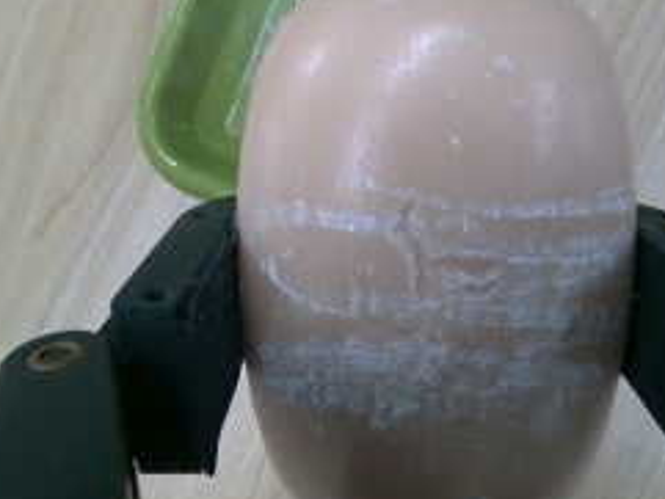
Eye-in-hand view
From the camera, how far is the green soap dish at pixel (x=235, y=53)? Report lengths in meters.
I'd estimate 0.174 meters.
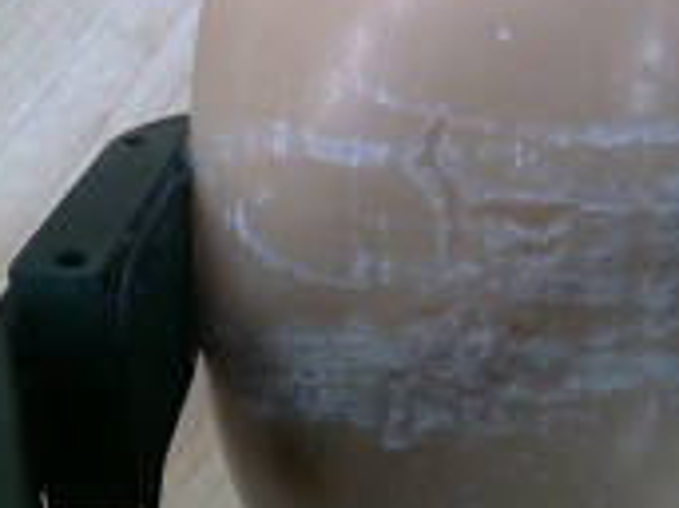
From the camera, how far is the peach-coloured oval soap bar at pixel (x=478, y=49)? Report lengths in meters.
I'd estimate 0.063 meters.
